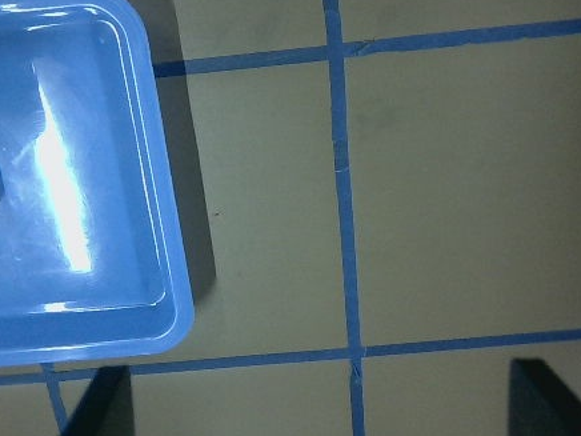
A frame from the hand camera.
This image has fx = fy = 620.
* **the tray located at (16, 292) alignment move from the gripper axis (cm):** 20.8 left, 7.8 down
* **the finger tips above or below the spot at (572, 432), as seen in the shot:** above
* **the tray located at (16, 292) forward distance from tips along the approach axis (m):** 0.307
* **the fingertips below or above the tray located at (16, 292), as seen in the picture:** below
